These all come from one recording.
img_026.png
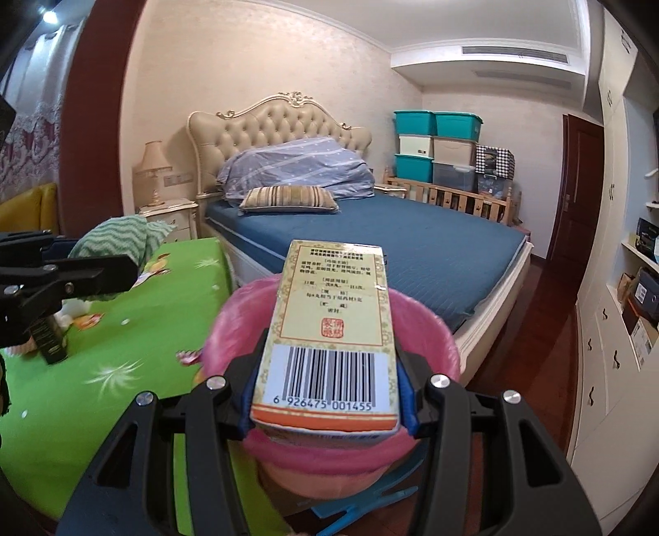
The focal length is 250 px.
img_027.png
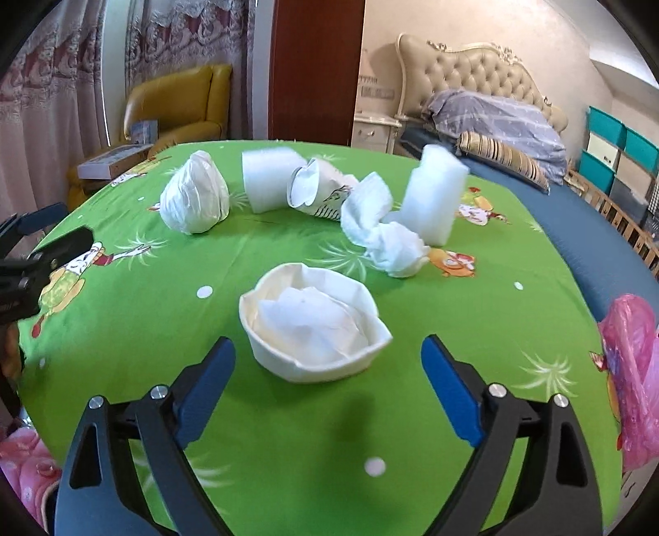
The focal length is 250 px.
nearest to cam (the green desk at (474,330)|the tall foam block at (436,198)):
The green desk.
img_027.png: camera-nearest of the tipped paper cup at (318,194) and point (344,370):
Point (344,370).
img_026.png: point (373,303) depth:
11 centimetres.
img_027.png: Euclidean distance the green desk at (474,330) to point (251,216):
23 centimetres.
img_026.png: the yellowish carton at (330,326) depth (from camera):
10 centimetres.
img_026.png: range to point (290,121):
207 centimetres.
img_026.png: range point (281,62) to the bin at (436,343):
276 centimetres.
